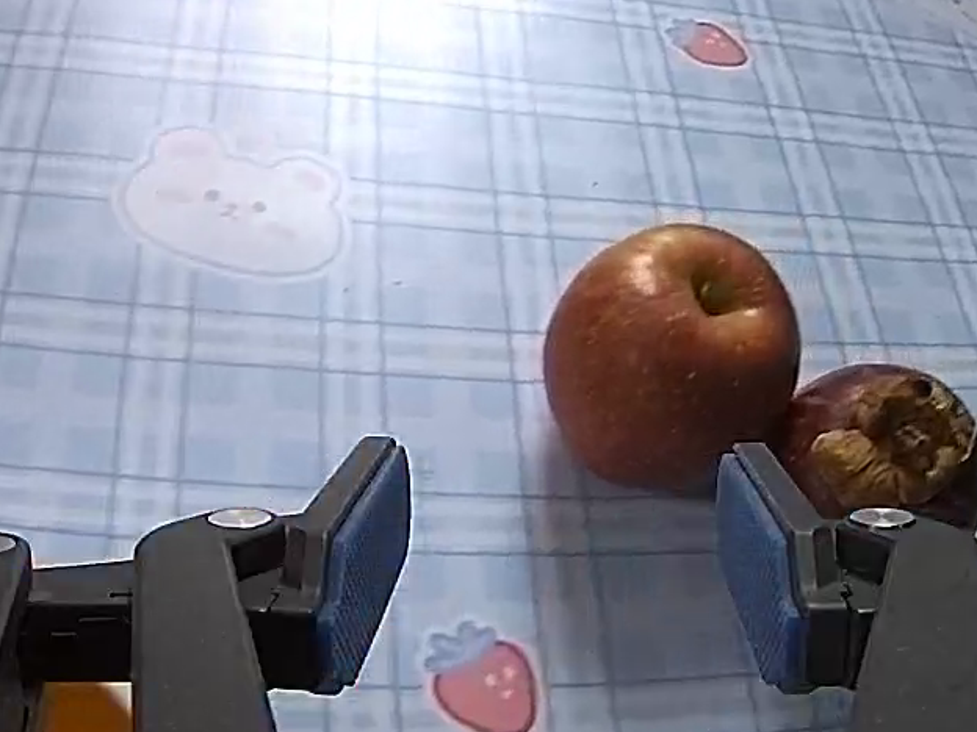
To reach the red apple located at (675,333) from the image centre, should the gripper move towards or away from the image's right edge?
towards
If air were blown at the red apple from the outside inward toward the photo's middle, which way would the red apple be pushed, right or left?
left
